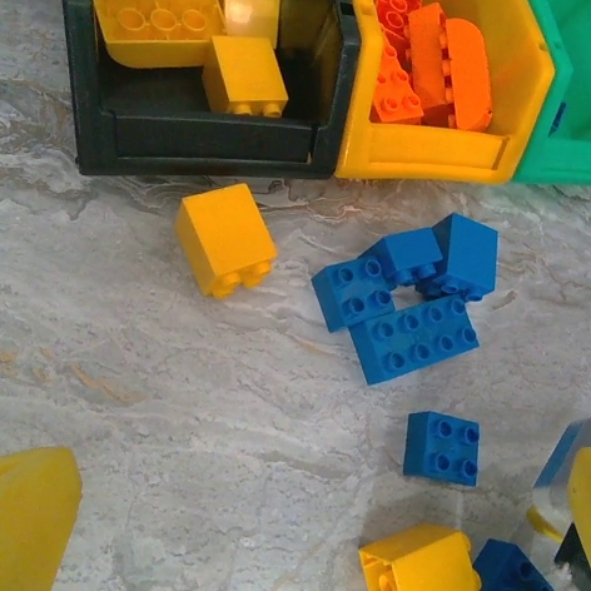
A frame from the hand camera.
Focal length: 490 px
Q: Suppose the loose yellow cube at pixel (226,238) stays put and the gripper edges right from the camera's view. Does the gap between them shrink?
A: No
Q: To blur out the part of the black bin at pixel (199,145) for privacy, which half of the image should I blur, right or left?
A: Left
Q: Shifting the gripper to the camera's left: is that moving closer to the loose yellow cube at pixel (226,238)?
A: Yes
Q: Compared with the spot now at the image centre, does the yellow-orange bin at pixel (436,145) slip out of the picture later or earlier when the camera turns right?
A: Later
